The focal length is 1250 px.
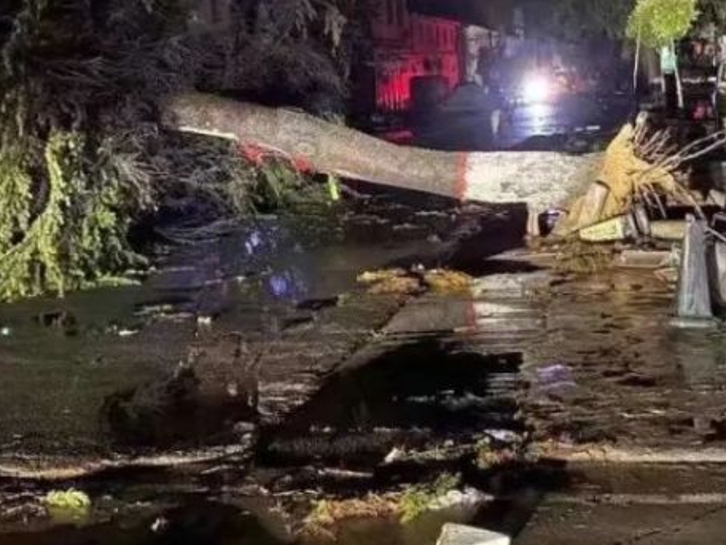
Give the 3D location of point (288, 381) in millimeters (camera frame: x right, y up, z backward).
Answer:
(-437, -636, -7365)

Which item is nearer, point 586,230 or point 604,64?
point 586,230

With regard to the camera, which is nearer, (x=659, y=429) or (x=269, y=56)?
(x=659, y=429)

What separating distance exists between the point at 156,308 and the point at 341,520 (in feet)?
17.1

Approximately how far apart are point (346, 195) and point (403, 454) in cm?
1158

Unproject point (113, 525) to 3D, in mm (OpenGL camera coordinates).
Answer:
(-1017, -1027, -5106)

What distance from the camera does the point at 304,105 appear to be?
14165 millimetres

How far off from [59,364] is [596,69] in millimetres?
42569

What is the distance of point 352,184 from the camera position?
18.5m

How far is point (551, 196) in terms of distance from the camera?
11.9m

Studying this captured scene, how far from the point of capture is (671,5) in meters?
29.9

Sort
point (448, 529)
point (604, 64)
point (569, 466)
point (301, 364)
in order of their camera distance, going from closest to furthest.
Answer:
point (448, 529) < point (569, 466) < point (301, 364) < point (604, 64)

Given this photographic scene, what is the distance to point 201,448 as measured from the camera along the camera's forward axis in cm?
605

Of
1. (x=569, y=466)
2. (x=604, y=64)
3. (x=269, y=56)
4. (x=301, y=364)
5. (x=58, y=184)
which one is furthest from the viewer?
(x=604, y=64)

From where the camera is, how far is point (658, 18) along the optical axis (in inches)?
1187

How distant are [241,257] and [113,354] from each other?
14.6ft

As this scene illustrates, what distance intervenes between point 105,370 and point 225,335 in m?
1.15

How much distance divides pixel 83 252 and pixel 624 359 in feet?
18.2

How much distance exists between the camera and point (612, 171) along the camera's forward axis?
1104 centimetres

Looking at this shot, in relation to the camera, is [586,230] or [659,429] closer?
[659,429]

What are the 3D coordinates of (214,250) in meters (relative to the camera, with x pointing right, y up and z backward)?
(-1.58, 0.23, -13.19)

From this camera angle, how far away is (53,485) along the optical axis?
5.69 meters

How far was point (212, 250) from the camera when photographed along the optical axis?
13.2 m
